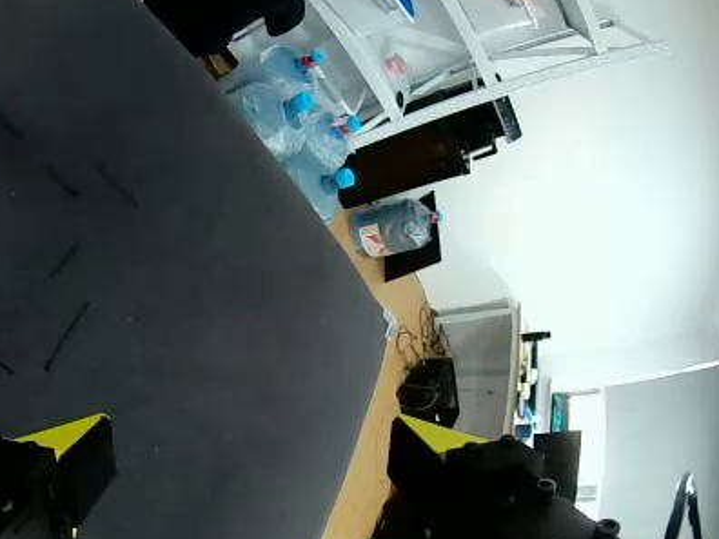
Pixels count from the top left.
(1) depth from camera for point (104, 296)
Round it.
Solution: The depth at point (104, 296) is 9 inches.
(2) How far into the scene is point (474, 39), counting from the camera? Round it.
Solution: The estimated depth of point (474, 39) from the camera is 44 inches.
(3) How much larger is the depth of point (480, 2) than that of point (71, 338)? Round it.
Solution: Behind point (71, 338), at a greater camera distance, sits point (480, 2), by 32 inches.
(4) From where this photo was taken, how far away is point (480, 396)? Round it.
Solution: Judging by eye, point (480, 396) is 109 inches from the camera.
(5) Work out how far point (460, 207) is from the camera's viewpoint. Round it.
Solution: Point (460, 207) sits 84 inches from the camera.
